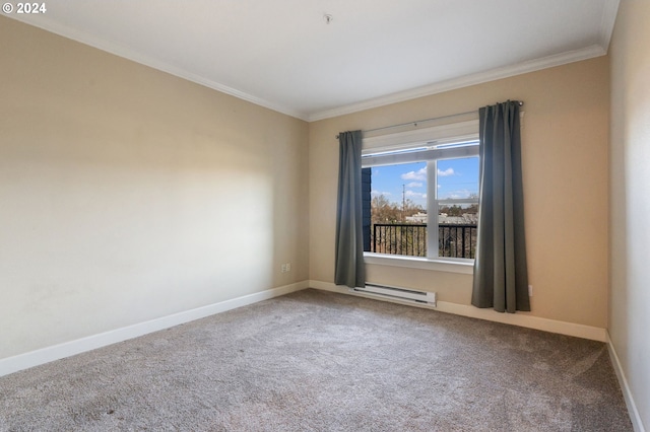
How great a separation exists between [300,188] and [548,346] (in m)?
3.42

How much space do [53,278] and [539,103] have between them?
4.52m

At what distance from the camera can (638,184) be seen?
1657 millimetres

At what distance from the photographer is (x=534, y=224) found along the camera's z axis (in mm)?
3061

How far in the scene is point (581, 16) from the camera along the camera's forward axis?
2344 millimetres

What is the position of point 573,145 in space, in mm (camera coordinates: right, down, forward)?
(2278, -647, 2871)

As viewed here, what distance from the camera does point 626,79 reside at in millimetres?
1965

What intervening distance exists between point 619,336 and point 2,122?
461 cm

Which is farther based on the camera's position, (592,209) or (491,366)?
(592,209)

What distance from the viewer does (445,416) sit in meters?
1.75

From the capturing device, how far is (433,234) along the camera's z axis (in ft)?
12.3

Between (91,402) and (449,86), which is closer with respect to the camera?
(91,402)

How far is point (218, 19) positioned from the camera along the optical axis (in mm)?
2400

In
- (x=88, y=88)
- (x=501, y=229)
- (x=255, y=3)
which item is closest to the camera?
(x=255, y=3)

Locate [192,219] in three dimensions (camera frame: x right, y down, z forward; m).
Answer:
(-1.43, 0.04, 3.37)

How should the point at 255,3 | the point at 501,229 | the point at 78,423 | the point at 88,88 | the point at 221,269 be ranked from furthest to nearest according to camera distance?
the point at 221,269 > the point at 501,229 > the point at 88,88 > the point at 255,3 > the point at 78,423

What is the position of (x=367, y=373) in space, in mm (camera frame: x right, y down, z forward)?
(301, 1128, 2236)

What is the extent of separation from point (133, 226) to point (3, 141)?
3.46 feet

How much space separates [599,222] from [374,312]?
2297 mm

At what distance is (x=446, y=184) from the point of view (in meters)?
3.70

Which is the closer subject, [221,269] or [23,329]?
[23,329]

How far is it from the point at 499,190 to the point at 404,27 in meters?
1.78

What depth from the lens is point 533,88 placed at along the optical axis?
121 inches
